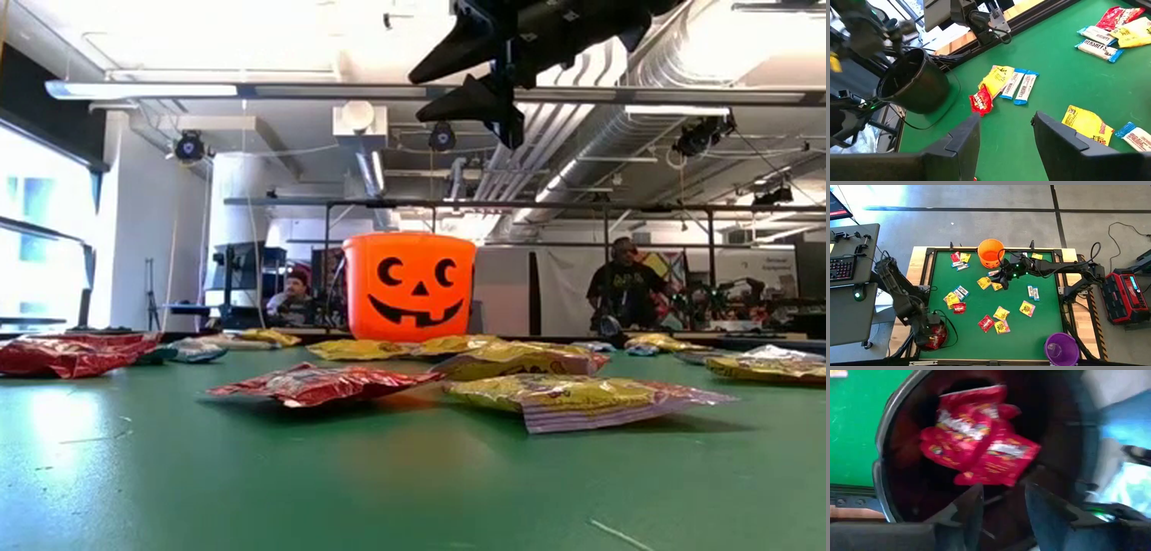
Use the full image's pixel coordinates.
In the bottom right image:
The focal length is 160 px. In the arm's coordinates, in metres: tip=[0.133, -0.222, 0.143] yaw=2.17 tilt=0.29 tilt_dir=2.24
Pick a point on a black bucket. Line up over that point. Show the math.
Black bucket: at (885, 465)
Spot straight below the gripper: (969, 444)
Gap right in the image ≈ -0.073 m
Gap up in the image ≈ 0.019 m (measured parallel to the ground, though from here the point appears below the landing spot)
Image right, in the arm's axes = (cos(yaw), sin(yaw)) = (cos(2.17), sin(2.17)) = (-0.564, 0.826)
Image up, in the arm's axes = (-sin(yaw), cos(yaw)) = (-0.826, -0.564)
Move = gap right × image right + gap up × image up = -0.073 × (-0.564, 0.826) + 0.019 × (-0.826, -0.564) = (0.025, -0.071) m
Target = tip + move = (0.133, -0.222) + (0.025, -0.071) = (0.158, -0.293) m
Length of the move = √(0.025² + (-0.071)²) = 0.075 m
Lined up before moving (within 0.02 m)? 0.075 ≥ 0.02, so no
